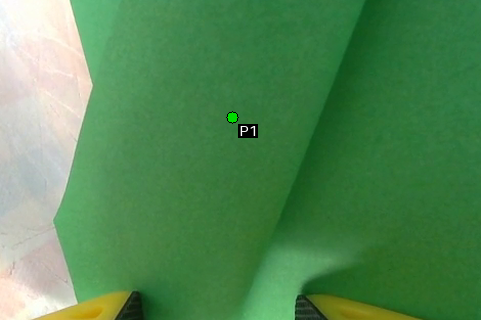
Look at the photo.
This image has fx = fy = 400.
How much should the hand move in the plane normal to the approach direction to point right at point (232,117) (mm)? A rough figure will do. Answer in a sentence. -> The gripper is lined up with point (232,117) once it moves 1 millimetre to the right and 48 millimetres up.
